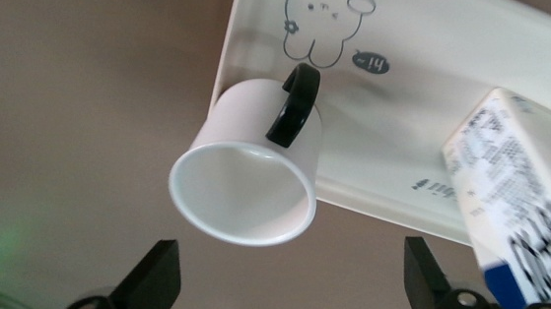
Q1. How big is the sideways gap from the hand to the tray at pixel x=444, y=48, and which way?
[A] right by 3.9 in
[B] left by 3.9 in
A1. [A]

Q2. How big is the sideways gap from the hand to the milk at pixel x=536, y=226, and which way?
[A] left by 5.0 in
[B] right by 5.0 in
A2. [B]

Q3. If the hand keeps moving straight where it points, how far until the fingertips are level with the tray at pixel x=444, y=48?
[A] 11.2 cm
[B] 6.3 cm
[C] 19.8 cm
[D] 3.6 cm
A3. [A]

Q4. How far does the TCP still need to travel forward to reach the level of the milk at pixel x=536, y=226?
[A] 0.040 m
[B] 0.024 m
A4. [A]

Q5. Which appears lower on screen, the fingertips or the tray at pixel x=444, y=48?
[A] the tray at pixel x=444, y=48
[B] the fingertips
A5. [B]

